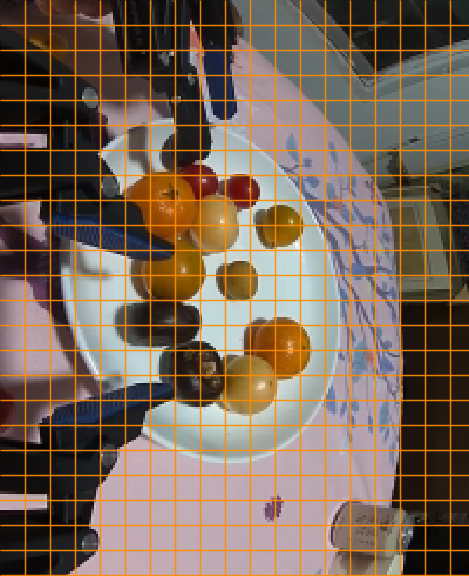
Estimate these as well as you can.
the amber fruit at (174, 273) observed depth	17 cm
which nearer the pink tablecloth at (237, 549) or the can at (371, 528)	the pink tablecloth
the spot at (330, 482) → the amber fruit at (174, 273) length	30 cm
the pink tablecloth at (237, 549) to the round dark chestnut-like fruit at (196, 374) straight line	16 cm
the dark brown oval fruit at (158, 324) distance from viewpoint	16 cm
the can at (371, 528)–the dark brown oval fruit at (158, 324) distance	33 cm
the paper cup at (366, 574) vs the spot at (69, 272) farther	the paper cup at (366, 574)
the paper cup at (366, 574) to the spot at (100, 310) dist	40 cm
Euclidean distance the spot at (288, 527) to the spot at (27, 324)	29 cm
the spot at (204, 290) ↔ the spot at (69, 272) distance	11 cm
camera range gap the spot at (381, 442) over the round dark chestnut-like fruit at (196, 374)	21 cm
